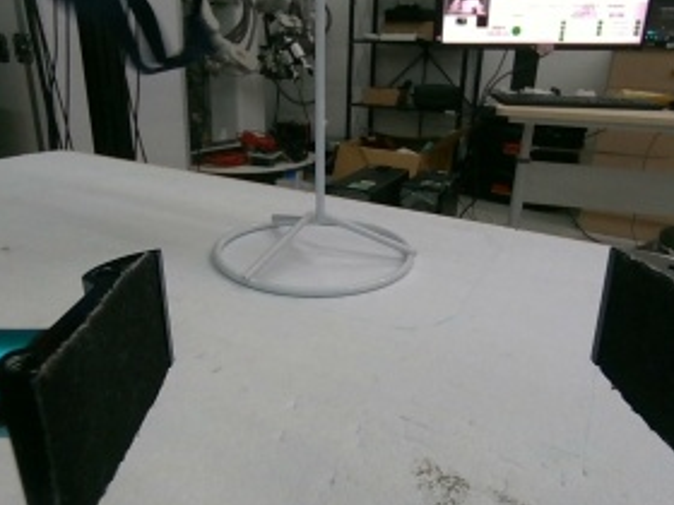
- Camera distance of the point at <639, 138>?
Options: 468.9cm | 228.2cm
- 228.2cm
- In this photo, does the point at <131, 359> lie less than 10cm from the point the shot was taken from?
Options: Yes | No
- Yes
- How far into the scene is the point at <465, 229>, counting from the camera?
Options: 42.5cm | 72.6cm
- 42.5cm
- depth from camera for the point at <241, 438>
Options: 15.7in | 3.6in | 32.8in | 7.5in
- 7.5in
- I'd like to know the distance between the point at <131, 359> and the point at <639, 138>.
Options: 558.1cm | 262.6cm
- 262.6cm
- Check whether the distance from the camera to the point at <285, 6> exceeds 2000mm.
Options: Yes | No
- Yes
